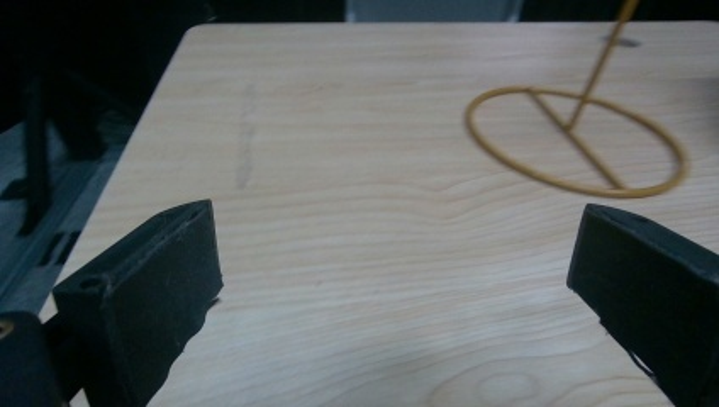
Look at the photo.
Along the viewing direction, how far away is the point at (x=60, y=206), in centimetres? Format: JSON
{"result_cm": 104.1}
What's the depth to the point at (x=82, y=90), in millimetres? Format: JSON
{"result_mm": 1098}
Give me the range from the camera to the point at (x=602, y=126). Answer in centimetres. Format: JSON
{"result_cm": 30.3}
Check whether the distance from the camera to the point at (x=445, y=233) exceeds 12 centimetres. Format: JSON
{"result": true}
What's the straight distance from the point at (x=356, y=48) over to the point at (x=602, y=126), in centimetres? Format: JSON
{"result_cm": 26.3}
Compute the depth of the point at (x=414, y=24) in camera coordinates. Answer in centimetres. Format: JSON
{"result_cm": 50.4}
